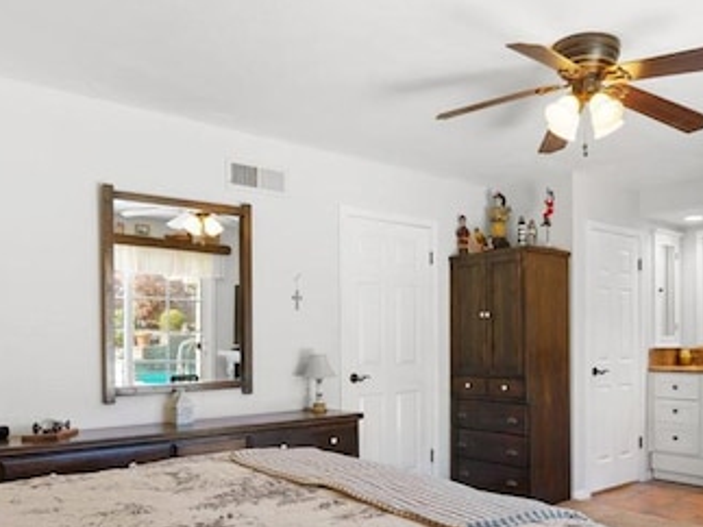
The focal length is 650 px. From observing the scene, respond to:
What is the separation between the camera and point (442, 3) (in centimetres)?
242

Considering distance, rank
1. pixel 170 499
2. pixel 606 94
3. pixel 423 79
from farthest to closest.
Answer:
pixel 423 79
pixel 606 94
pixel 170 499

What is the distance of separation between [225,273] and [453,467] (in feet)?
7.29

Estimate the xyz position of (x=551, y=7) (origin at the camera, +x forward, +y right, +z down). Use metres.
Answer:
(2.36, 0.73, -0.92)

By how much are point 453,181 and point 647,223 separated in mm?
1675

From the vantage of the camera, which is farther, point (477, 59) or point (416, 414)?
point (416, 414)

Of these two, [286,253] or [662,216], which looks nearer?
[286,253]

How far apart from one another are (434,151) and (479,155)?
0.31 meters

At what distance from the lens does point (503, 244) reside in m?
4.82

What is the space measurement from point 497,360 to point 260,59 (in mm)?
2512

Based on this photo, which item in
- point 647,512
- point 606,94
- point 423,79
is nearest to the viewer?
point 606,94

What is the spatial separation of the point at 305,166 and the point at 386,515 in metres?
3.02

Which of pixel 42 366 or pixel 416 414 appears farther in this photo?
pixel 416 414

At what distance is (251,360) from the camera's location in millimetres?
3998

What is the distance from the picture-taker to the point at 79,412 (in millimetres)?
3501

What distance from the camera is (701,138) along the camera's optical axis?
3.69 meters

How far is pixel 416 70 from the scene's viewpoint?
301 centimetres

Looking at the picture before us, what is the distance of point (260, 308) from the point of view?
4.07 m

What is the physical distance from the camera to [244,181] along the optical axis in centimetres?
411

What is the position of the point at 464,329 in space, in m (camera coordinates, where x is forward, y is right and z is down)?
(4.74, 0.85, 0.50)

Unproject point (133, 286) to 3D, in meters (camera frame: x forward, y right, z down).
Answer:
(3.70, -1.12, 0.14)

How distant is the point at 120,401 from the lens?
11.8 ft

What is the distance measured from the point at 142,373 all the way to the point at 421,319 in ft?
6.37
